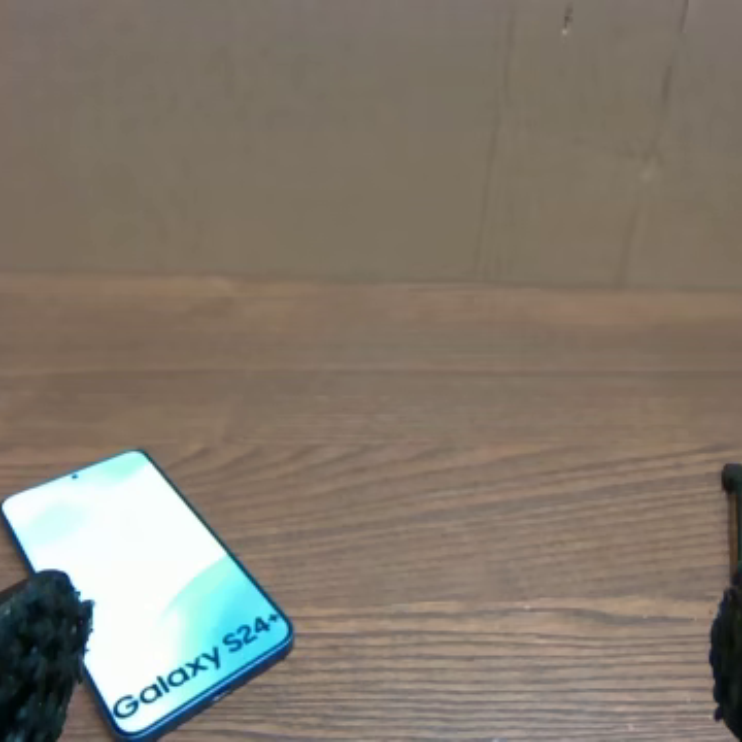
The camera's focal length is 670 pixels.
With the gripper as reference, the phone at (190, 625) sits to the left.
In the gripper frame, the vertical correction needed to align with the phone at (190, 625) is 0.144m down.
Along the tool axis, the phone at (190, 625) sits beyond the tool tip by 0.132m.
